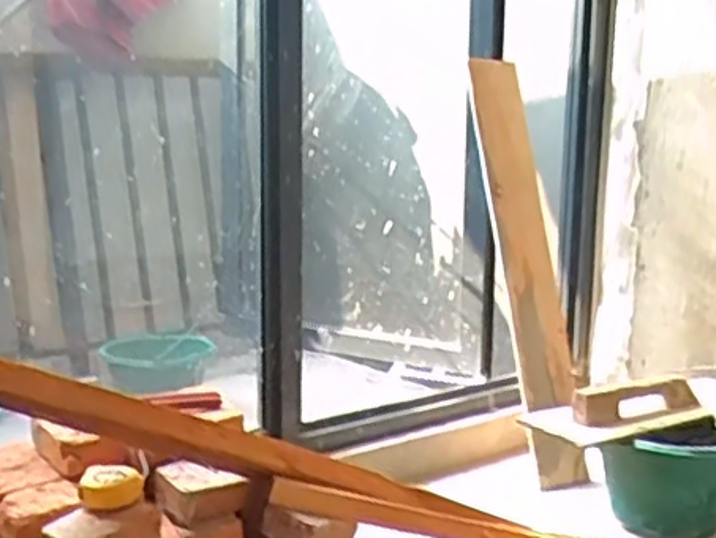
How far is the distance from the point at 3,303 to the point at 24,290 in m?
0.053

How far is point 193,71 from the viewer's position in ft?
6.638

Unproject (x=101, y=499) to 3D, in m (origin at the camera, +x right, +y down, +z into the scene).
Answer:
(-0.288, 0.259, 1.027)

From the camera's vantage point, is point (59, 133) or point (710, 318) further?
point (59, 133)

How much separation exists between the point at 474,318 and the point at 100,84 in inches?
39.08

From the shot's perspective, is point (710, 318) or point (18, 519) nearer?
point (18, 519)

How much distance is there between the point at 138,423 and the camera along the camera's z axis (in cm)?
104.3

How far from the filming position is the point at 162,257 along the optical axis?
2.225 m

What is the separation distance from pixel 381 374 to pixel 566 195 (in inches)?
34.96

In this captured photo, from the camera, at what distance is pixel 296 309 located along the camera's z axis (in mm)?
1462

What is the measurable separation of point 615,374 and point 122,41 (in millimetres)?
1285

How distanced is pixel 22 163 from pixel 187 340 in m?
0.539

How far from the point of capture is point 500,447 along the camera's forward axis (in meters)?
1.686

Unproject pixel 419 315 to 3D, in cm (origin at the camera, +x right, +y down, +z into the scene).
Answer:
(12.7, 9.6, 187.0)

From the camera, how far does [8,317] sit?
203.8 centimetres

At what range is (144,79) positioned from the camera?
207.4cm

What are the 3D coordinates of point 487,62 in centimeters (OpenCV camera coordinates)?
(22.9, -36.5, 160.1)

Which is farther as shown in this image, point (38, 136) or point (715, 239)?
point (38, 136)

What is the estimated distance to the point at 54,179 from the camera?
2100 millimetres

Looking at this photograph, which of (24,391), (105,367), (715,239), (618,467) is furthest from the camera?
(105,367)

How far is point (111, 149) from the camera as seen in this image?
6.983 ft

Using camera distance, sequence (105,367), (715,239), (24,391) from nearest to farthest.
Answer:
(24,391) → (715,239) → (105,367)

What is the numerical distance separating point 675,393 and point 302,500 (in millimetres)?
689
